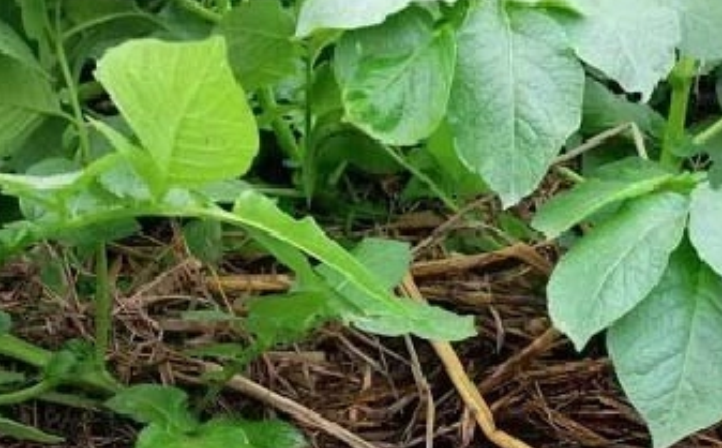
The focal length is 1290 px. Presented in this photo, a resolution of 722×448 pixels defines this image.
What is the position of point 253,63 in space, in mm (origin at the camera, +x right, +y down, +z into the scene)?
(-78, -118, 975)

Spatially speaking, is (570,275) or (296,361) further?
(296,361)

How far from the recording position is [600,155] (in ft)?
3.74

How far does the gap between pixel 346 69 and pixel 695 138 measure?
339mm

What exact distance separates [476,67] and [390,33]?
2.6 inches

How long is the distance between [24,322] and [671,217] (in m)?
0.55

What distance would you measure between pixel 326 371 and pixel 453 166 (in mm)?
205

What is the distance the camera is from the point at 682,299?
80cm

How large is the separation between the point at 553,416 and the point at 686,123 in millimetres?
353

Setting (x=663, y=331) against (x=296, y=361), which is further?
(x=296, y=361)

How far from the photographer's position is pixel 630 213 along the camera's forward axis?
82 centimetres

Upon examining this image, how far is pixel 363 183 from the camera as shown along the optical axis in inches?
48.8

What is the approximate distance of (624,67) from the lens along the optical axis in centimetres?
84

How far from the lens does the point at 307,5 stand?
2.81ft

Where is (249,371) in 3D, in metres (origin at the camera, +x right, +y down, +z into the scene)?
(-0.09, 0.12, 1.06)

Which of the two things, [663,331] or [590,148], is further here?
[590,148]

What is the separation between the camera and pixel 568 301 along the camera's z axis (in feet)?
2.59

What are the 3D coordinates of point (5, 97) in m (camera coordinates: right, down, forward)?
(-0.25, -0.09, 0.95)

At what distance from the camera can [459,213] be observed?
1.12 metres

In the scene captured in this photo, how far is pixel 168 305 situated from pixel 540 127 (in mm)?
438

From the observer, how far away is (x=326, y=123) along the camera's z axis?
108 centimetres
